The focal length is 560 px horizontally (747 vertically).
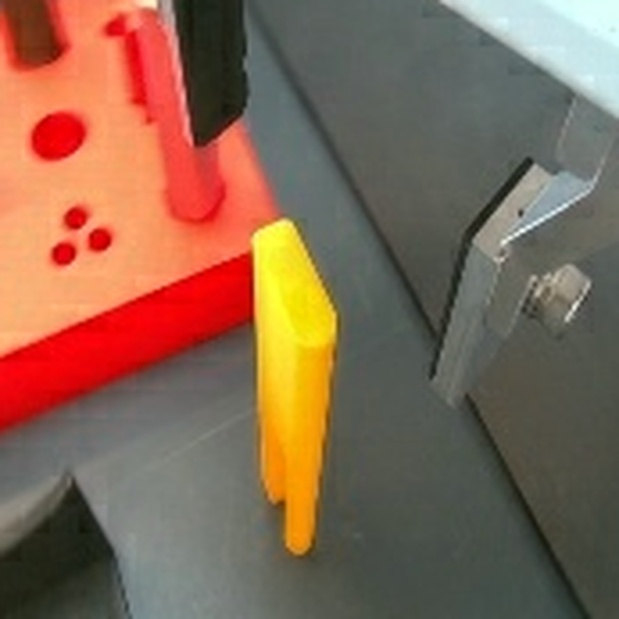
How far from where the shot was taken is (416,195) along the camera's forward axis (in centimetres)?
36.4

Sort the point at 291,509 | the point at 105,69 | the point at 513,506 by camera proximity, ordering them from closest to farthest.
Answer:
the point at 291,509
the point at 513,506
the point at 105,69

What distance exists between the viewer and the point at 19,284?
0.293m

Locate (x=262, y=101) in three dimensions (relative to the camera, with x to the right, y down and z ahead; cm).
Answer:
(-3.7, -12.3, 44.4)

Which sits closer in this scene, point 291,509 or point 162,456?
point 291,509

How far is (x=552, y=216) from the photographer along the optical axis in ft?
0.329

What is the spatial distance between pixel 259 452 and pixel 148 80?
157mm

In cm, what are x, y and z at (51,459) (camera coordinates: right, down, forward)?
(-14.3, 6.3, 30.3)

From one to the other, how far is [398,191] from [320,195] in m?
0.060

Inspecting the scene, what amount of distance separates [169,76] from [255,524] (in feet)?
0.571

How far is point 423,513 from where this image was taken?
30.2 cm

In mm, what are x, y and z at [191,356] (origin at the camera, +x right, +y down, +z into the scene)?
(-72, 21, 338)

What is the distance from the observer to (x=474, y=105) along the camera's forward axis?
34.4cm

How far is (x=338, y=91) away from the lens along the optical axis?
1.369 feet

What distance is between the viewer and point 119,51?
38.4cm

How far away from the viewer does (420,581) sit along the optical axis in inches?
11.22

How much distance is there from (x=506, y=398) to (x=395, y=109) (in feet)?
0.538

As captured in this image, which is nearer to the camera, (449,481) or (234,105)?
(234,105)

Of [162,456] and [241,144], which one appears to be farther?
[241,144]

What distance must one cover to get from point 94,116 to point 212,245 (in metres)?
0.114

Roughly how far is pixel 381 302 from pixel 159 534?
17.2 centimetres

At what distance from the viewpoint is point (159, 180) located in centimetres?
33.2

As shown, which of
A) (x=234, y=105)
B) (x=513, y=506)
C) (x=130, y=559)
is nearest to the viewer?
(x=234, y=105)
